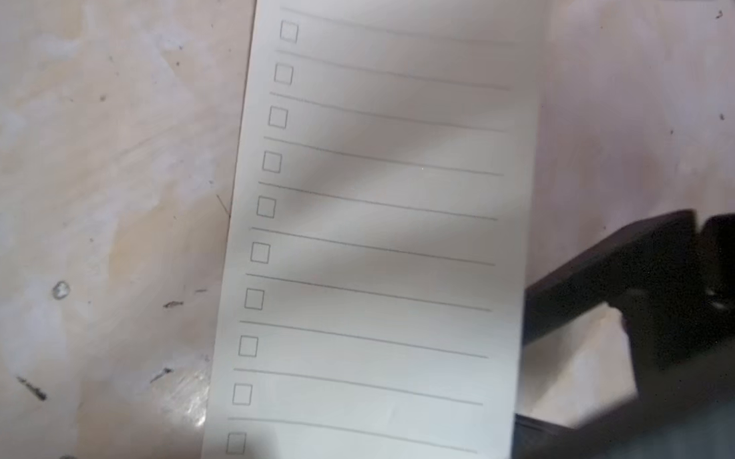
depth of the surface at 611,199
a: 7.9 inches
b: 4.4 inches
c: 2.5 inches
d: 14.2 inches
a
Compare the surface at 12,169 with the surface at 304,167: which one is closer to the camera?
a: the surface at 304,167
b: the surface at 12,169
b
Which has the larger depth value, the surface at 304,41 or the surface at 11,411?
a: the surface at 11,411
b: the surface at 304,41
b
